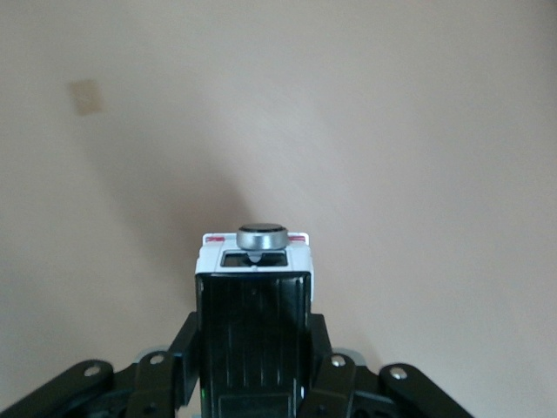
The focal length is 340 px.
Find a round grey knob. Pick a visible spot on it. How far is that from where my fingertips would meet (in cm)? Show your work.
Where the fingertips would meet: at (258, 333), depth ≈ 16.4 cm
Round grey knob: at (254, 237), depth ≈ 13.7 cm
Ahead = object depth − fingertip depth = 13.7 − 16.4 = -2.7 cm
Right of the fingertips ≈ 0.0 cm
Down from the fingertips ≈ -4.9 cm
Total distance = √(ahead² + right² + down²) = √((-2.7)² + 0.0² + (-4.9)²) = 5.6 cm
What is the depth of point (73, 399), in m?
0.096
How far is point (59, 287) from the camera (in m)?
0.315
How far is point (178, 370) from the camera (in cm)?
12.0
